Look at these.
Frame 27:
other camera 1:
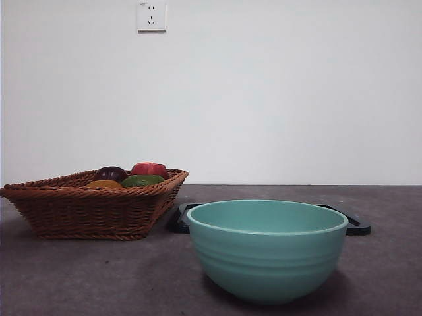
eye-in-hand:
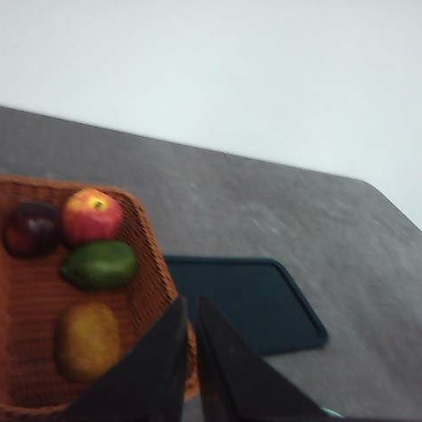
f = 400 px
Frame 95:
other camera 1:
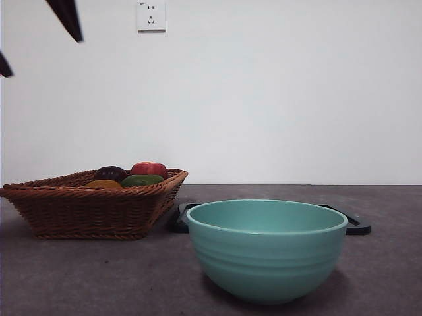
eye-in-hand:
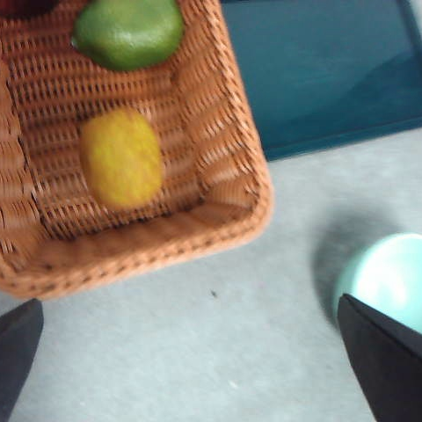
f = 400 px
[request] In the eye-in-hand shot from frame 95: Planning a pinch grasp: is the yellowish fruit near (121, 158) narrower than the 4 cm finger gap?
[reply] Nope.
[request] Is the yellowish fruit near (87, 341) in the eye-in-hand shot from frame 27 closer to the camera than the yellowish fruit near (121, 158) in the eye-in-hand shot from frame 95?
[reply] Nope.
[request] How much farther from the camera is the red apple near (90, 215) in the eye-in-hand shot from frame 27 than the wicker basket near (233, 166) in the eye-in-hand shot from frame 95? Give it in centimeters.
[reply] 16
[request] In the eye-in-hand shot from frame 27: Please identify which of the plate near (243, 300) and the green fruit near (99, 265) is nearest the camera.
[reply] green fruit
